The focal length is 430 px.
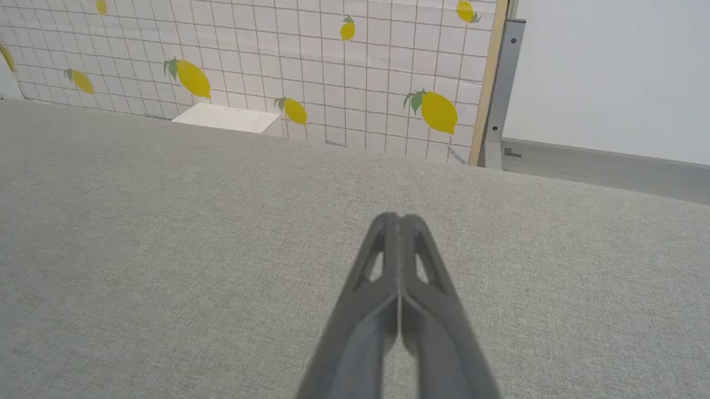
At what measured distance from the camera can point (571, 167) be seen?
3.595 feet

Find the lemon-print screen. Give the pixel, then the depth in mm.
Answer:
(242, 3), 897 mm

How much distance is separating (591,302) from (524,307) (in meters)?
0.050

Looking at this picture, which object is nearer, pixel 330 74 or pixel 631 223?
pixel 631 223

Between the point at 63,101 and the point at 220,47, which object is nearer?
the point at 220,47

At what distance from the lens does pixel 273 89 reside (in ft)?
3.264

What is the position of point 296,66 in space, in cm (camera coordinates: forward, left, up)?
(94.5, 12.5, 29.0)

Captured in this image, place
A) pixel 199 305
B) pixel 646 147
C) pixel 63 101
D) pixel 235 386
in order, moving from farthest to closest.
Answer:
pixel 63 101, pixel 646 147, pixel 199 305, pixel 235 386

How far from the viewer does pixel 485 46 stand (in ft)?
2.647

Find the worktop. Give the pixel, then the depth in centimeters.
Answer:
(85, 265), 31.1 centimeters

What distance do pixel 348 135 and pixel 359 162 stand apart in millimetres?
574

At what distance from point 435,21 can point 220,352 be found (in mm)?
736

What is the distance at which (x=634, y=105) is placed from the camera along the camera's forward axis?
0.968m

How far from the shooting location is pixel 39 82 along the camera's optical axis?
46.67 inches

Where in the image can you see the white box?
(225, 117)

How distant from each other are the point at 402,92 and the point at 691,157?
2.417ft

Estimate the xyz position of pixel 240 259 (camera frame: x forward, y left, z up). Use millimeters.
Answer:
(317, 81, -42)

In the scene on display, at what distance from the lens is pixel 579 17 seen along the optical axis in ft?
2.954

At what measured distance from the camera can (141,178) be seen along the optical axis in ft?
1.319

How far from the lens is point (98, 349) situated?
0.849 feet
